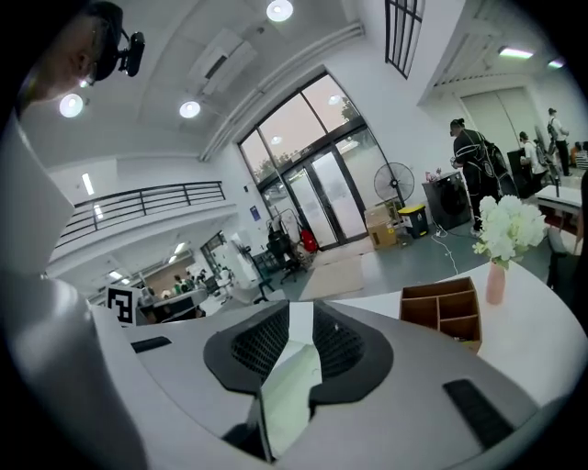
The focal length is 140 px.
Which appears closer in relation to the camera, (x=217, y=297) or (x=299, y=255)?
(x=299, y=255)

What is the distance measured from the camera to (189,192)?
11.115ft

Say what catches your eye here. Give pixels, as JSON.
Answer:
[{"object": "paper", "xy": [289, 396]}]

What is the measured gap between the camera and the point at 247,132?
3.689 meters

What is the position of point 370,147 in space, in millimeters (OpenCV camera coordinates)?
(1568, -1942, 2631)

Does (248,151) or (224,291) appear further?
(224,291)

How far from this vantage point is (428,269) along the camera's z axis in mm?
1297

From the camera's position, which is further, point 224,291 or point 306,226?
point 224,291

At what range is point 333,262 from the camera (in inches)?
113.37

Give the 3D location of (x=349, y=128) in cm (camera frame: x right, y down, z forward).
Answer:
(110.7, -240.3, 261.1)

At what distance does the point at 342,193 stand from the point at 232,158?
11.647ft

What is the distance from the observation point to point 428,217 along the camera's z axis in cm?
216.4

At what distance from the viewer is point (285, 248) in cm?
282.7

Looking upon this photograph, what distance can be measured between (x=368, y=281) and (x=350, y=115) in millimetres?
3528

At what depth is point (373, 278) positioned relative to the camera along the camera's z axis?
175.0 centimetres

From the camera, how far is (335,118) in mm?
2710

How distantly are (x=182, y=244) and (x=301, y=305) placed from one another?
17.958ft

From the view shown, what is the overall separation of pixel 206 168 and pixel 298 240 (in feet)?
13.485
